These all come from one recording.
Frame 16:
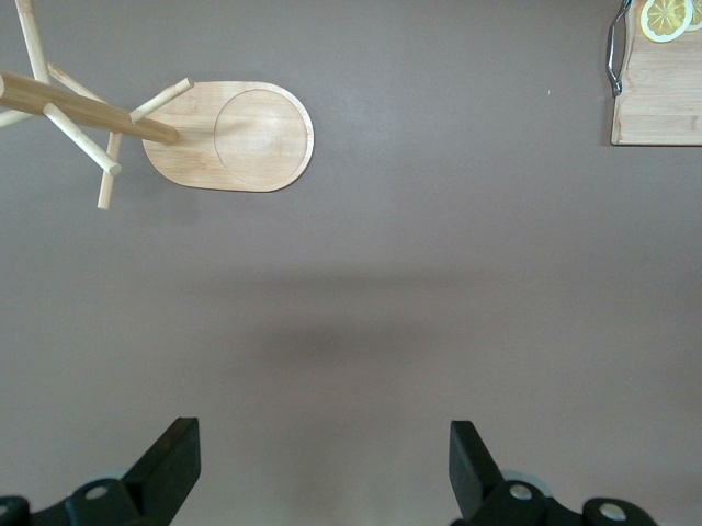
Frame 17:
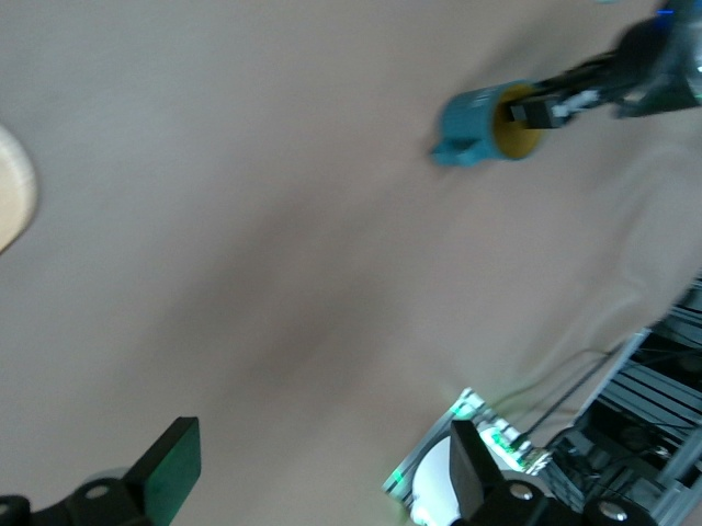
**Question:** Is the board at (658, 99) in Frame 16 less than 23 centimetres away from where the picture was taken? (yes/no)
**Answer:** No

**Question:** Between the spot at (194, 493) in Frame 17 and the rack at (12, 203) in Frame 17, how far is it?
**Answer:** Close to 37.8 centimetres.

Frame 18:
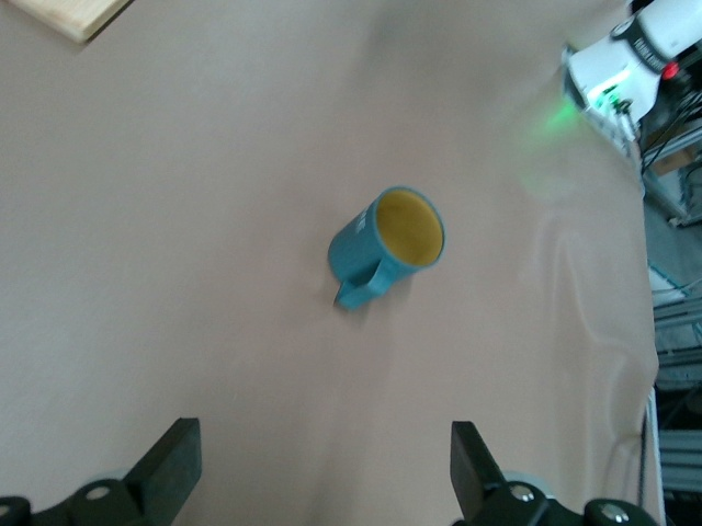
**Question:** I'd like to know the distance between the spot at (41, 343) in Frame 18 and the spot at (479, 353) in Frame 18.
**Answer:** Straight line: 43.3 centimetres.

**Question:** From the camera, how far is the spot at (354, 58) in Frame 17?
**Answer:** Roughly 45.3 centimetres.

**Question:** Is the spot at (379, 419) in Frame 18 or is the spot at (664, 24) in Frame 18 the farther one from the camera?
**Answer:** The spot at (664, 24) in Frame 18, it's more distant.

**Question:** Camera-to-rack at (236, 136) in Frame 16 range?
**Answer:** Roughly 54.8 centimetres.

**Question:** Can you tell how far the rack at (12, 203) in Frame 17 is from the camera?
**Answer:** I'd say 36.9 centimetres.

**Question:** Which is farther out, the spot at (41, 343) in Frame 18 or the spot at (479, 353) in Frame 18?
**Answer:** The spot at (479, 353) in Frame 18, by depth.

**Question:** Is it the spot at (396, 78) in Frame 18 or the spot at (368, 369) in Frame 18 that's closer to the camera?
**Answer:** It looks like the spot at (368, 369) in Frame 18 is nearer.

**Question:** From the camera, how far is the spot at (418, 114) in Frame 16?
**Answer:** Maybe 55.1 centimetres.

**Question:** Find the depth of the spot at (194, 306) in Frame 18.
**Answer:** It's about 36.3 centimetres away.

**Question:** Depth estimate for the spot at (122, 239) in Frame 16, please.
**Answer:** It's 57.9 centimetres away.

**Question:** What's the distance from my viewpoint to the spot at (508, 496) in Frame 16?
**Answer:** I'd estimate 10.4 centimetres.

